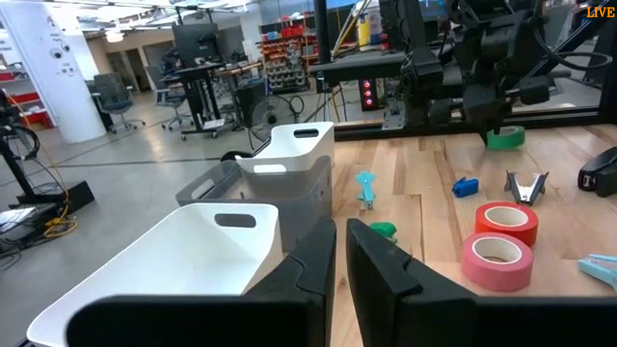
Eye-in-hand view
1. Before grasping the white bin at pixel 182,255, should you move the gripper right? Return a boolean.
False
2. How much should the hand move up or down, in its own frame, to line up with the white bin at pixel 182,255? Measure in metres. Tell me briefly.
That's 0.179 meters down, gripper frame.
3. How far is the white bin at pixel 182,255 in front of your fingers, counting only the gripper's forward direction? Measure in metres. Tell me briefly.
About 0.247 meters, forward only.
